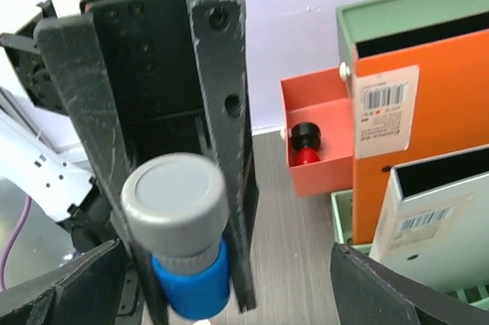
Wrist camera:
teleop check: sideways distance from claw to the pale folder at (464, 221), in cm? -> right: 14.1 centimeters
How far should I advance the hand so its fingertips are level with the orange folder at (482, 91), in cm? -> 14.7 centimeters
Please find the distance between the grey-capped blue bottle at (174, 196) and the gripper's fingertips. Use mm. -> 41 millimeters
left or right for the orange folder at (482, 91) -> right
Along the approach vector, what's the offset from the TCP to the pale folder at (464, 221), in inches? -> 2.4 inches
